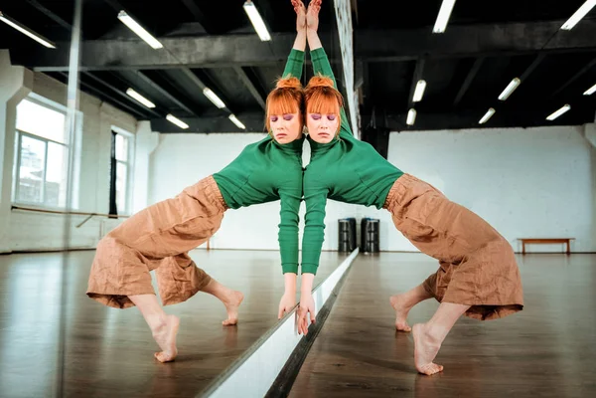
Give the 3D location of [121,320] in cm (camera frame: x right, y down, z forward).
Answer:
(-74, 51, 183)

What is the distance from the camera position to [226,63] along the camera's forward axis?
7.52 feet

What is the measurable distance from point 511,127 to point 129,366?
12614 mm

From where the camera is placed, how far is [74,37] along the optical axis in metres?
0.61

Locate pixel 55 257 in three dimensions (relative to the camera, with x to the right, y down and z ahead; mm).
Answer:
(-309, 74, 558)

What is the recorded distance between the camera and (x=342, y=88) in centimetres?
445

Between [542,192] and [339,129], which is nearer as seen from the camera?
[339,129]

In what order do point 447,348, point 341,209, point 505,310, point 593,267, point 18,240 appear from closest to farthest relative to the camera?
point 18,240 < point 505,310 < point 447,348 < point 593,267 < point 341,209

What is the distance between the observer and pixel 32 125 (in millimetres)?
628

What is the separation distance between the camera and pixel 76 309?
2074 millimetres

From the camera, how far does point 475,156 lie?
11891 mm

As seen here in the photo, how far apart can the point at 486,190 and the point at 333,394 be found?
38.5 feet

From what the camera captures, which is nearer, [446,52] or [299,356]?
[299,356]

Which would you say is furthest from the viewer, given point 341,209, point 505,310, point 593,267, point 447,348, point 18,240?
point 341,209

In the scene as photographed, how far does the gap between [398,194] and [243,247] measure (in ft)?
2.01

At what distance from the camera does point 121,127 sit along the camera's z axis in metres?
1.17

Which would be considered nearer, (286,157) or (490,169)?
(286,157)

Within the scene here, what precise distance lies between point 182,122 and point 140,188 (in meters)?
0.30

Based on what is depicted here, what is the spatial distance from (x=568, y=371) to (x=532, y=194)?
38.2ft

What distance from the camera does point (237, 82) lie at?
204 cm

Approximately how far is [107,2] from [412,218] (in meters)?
0.94

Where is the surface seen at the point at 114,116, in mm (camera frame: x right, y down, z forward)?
(-385, -172, 921)

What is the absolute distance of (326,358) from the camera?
139 centimetres
